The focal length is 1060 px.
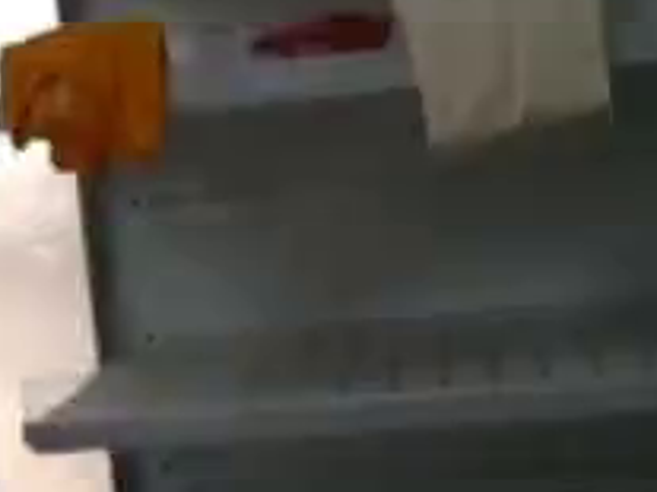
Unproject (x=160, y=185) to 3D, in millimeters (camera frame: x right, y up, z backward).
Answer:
(-240, 83, -1531)

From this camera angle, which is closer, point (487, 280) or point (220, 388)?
point (220, 388)

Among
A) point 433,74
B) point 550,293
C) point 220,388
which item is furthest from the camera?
point 550,293

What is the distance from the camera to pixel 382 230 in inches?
59.17

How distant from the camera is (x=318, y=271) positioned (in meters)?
1.520

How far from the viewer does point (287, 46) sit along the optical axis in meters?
1.279

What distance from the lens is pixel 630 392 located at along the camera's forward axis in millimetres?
1102

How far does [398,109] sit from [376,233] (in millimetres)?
173

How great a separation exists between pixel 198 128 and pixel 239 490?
0.525 metres

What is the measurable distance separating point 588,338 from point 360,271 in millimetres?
358

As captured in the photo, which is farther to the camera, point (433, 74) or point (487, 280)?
point (487, 280)

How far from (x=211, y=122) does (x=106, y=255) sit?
25.0 cm

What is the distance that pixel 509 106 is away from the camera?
3.610 feet

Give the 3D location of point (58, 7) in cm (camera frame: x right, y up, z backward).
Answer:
(-38.7, 33.6, -156.3)

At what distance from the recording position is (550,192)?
1.470 m

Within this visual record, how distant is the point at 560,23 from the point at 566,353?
1.262 feet

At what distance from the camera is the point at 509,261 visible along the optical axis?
1489 millimetres

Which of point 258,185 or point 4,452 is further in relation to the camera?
point 4,452

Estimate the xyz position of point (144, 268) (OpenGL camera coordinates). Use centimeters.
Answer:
(-26.9, -3.5, -154.9)

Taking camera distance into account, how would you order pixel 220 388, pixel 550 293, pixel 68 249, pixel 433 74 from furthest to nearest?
pixel 68 249, pixel 550 293, pixel 220 388, pixel 433 74

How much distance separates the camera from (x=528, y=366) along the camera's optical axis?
1.197 metres

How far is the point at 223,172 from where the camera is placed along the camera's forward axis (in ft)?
4.985

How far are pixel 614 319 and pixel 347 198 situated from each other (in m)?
0.404
